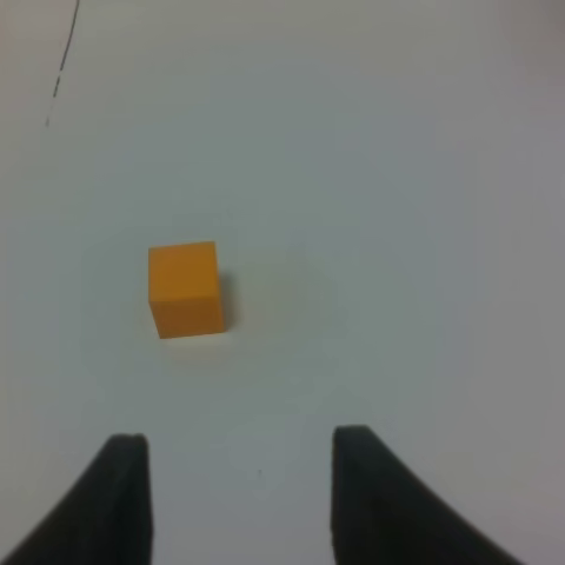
Width across the orange cube, please. Roughly is fine. -> 4cm.
